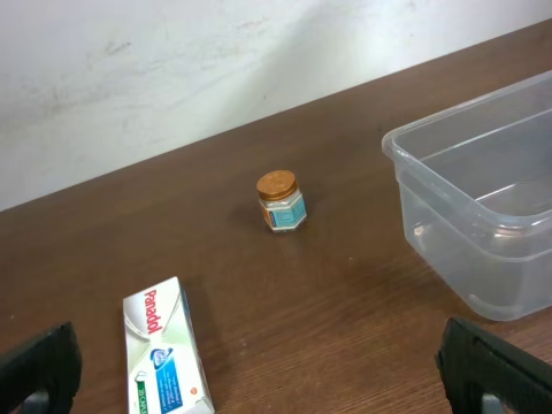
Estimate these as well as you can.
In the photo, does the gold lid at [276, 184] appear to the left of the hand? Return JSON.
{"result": false}
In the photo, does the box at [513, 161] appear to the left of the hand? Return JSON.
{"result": false}
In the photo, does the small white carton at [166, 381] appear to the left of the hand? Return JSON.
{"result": true}
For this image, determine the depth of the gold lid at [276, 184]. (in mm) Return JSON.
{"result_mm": 368}
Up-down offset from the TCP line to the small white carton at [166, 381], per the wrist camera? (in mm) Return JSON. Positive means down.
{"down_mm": 140}
